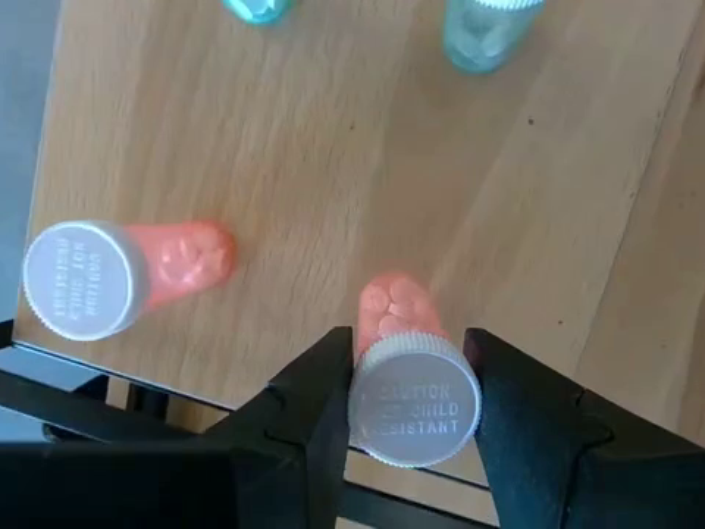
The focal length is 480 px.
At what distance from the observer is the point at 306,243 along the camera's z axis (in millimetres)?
159

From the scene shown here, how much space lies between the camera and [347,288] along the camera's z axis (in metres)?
0.159

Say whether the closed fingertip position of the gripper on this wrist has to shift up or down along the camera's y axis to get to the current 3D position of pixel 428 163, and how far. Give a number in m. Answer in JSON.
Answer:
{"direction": "up", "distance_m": 0.052}

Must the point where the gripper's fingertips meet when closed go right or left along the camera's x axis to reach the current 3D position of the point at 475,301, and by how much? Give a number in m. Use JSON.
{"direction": "right", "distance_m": 0.025}

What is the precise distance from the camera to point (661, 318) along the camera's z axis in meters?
0.283

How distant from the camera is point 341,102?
0.150 m

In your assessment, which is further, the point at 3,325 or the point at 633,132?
the point at 3,325

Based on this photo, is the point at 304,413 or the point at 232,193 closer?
the point at 304,413

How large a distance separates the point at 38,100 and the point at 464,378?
4.734 feet

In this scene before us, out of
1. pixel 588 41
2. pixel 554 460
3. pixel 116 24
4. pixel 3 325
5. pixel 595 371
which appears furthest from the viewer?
pixel 595 371

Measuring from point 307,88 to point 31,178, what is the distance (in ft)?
4.474

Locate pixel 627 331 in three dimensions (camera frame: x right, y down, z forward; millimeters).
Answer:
(172, 42, 287)

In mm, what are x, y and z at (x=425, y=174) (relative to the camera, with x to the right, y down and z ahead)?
(23, -28, 149)

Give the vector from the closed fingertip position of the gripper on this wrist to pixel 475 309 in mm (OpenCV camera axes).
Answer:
(25, -5, 44)

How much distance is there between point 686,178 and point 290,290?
9.83 inches

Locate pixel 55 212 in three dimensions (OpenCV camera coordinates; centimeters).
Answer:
(-10.5, -1.8, 17.1)

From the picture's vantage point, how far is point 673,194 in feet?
0.892

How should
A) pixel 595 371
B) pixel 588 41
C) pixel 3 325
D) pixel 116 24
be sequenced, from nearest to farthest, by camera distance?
pixel 588 41, pixel 116 24, pixel 3 325, pixel 595 371

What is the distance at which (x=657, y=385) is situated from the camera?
0.950 ft

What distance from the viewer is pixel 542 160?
0.143 metres

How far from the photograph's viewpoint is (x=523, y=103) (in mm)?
142

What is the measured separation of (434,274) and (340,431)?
0.265ft

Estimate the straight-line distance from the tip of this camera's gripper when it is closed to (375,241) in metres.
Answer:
0.054

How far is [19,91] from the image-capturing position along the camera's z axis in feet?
3.991

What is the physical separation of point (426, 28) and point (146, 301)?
111 mm

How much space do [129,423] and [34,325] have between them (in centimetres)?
6.2

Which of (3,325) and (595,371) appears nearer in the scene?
(3,325)
